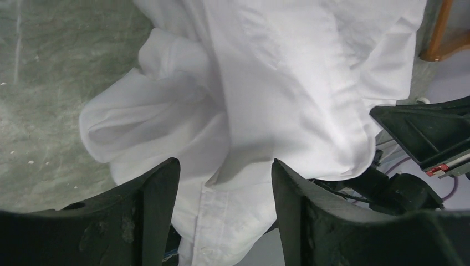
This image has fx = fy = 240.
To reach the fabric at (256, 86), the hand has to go right.
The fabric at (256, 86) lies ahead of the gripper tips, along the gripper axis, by 0.06 meters.
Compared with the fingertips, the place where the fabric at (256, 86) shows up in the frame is higher.
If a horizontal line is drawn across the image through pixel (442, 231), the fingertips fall above it.
